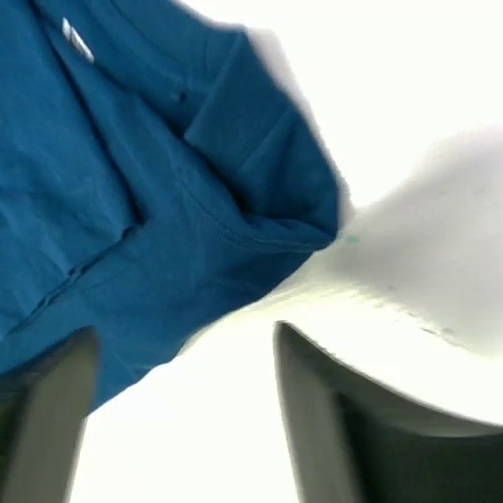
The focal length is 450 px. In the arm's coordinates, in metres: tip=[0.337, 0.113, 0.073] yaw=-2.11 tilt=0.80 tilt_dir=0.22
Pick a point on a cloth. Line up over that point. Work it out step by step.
Cloth: at (101, 165)
Where the gripper would land: (243, 300)
Error right in the picture ≈ -0.067 m
Error up in the picture ≈ 0.050 m
Picture right, in the arm's axes = (cos(yaw), sin(yaw)) = (cos(-2.11), sin(-2.11)) = (-0.513, -0.858)
Picture up, in the arm's axes = (-sin(yaw), cos(yaw)) = (0.858, -0.513)
Move = error right × picture right + error up × picture up = -0.067 × (-0.513, -0.858) + 0.050 × (0.858, -0.513) = (0.077, 0.032) m
Target = tip + move = (0.337, 0.113) + (0.077, 0.032) = (0.414, 0.145) m
Length of the move = √(0.077² + 0.032²) = 0.083 m
Lined up before moving (within 0.02 m)? 0.083 ≥ 0.02, so no
